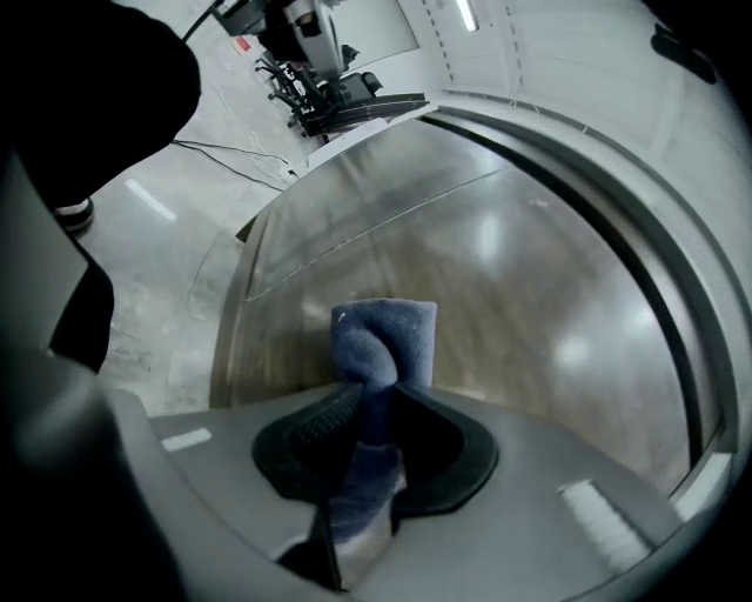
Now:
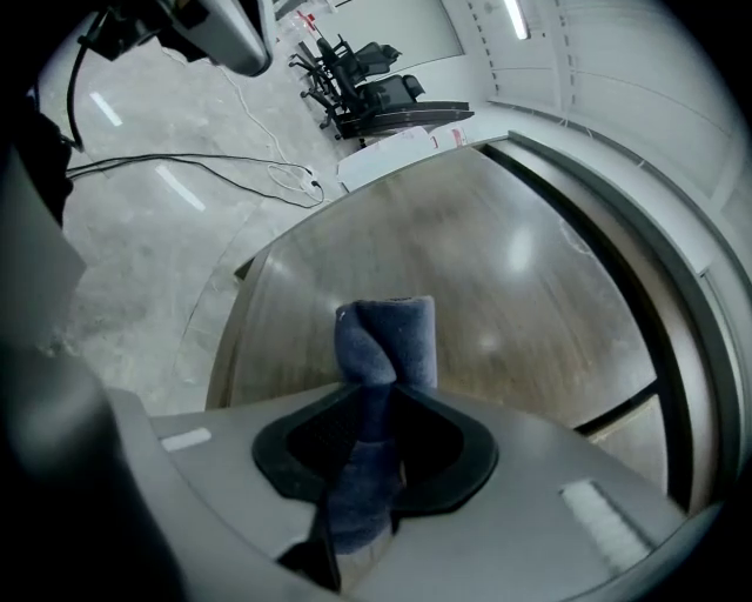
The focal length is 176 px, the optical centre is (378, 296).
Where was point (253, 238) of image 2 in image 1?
[248, 210]
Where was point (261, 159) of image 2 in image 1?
[246, 150]
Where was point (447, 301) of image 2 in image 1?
[398, 170]
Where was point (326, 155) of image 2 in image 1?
[296, 150]
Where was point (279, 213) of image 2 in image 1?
[265, 194]
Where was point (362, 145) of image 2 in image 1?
[326, 141]
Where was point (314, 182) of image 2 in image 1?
[290, 171]
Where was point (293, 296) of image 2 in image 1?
[307, 205]
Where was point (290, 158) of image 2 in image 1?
[268, 150]
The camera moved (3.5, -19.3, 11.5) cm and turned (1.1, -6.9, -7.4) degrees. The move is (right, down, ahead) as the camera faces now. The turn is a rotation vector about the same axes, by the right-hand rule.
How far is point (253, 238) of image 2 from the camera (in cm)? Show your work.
In image 1: (248, 210)
Lens distortion: too large to triangulate
Depth by eye ≈ 54.2 cm
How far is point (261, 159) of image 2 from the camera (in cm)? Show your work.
In image 1: (246, 150)
Lens distortion: too large to triangulate
Depth by eye ≈ 62.0 cm
